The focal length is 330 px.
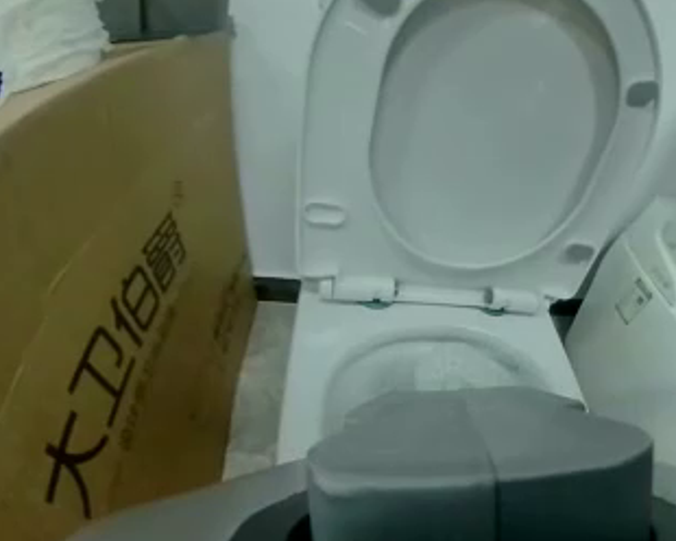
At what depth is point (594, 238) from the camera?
0.996 feet

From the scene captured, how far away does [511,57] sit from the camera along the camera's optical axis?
23.2cm

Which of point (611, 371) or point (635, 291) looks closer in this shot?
point (635, 291)

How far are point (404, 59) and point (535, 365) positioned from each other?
378 millimetres

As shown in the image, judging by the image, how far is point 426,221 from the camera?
13.25 inches

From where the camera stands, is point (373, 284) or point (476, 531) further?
point (373, 284)

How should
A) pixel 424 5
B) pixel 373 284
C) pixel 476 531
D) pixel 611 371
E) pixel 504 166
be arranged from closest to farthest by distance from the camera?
pixel 476 531 → pixel 424 5 → pixel 504 166 → pixel 373 284 → pixel 611 371

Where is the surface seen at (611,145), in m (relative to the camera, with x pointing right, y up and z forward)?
(0.261, 0.134, 0.239)

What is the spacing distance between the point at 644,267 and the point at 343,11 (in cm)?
70.9

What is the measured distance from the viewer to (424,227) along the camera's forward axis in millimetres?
340

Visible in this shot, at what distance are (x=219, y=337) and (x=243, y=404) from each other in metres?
0.176

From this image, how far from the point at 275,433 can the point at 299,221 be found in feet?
1.665

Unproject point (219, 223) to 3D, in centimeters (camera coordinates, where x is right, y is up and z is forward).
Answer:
(-20.8, 8.0, 60.2)

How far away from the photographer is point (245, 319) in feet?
2.604

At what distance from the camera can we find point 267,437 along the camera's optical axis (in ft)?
2.164

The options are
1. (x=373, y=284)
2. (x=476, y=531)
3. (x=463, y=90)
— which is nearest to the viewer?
(x=476, y=531)

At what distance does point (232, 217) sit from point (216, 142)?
0.159 m

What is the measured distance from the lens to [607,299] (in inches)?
23.59

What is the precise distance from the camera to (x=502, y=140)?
27.7 centimetres

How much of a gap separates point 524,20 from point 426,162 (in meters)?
0.158

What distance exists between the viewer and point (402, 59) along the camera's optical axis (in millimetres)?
250

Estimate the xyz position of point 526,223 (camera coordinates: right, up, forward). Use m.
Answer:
(0.204, 0.055, 0.321)
